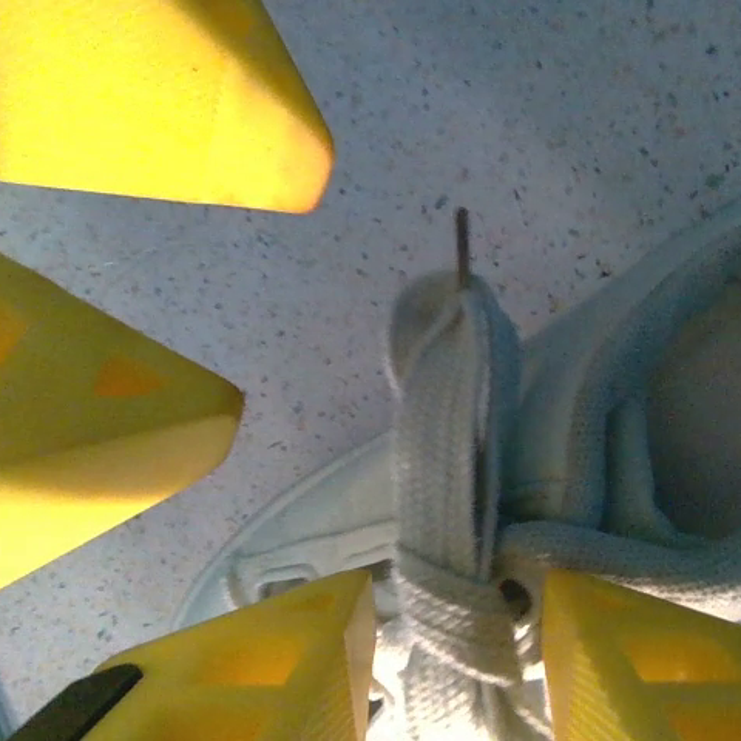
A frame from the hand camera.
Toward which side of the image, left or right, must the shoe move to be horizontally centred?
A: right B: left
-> B
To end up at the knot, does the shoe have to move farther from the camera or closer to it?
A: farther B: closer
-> B
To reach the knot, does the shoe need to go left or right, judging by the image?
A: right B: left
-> B
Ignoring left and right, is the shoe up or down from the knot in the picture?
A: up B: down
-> A
